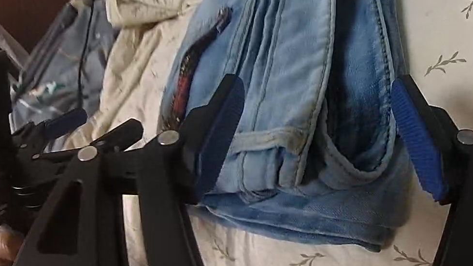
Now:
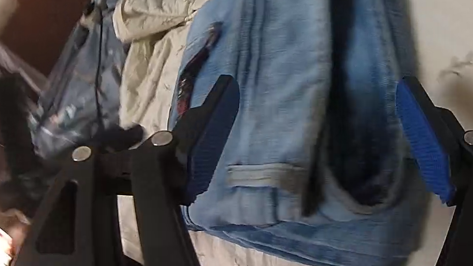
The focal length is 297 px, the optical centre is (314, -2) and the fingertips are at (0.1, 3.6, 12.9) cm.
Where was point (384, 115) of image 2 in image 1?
[378, 98]
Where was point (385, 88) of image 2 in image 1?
[381, 75]
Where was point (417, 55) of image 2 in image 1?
[407, 52]
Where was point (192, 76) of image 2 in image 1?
[196, 54]
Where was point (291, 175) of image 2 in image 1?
[297, 137]
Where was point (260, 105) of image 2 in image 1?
[267, 81]
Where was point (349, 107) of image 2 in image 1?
[346, 91]
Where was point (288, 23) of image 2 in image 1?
[298, 13]
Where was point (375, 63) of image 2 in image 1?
[373, 54]
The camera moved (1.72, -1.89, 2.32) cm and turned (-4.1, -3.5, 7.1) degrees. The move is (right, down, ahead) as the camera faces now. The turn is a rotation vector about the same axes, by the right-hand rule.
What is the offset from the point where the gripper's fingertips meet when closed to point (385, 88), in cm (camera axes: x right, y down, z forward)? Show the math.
Match in image 1: (381, 75)
Lens distortion: small
Without the rotation = (381, 75) rotated by (4.1, 3.5, -7.1) degrees = (407, 44)
Disparity in y = 44 − 88 = -44 px
Pixels from centre = 44 − (-2) = 46 px
Depth = (focal length × move down − pixels from centre × move ahead) / disparity = (297 × (-1.89) − 46 × 2.32) / (-44) = (-561.33 − 106.72) / (-44) = -668.05 / (-44) = 15.2 cm
Right of the camera ≈ 3.8 cm
Down from the camera ≈ 4.8 cm
Offset = (right, down, depth) − fingertips = (3.8, 4.8, 15.2) − (0.1, 3.6, 12.9) = (3.7, 1.2, 2.3) cm
Would the fingertips close on that exact spot? no
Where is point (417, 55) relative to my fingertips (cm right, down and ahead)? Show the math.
Match in image 1: (407, 52)
Lens distortion: small
Without the rotation = (407, 52) rotated by (4.1, 3.5, -7.1) degrees = (431, 18)
Disparity in y = 18 − 55 = -37 px
Pixels from centre = 18 − (-2) = 20 px
Depth = (focal length × move down − pixels from centre × move ahead) / disparity = (297 × (-1.89) − 20 × 2.32) / (-37) = (-561.33 − 46.4) / (-37) = -607.73 / (-37) = 16.4 cm
Right of the camera ≈ 6.0 cm
Down from the camera ≈ 3.3 cm
Offset = (right, down, depth) − fingertips = (6.0, 3.3, 16.4) − (0.1, 3.6, 12.9) = (5.9, -0.3, 3.5) cm
Would the fingertips close on that exact spot? no
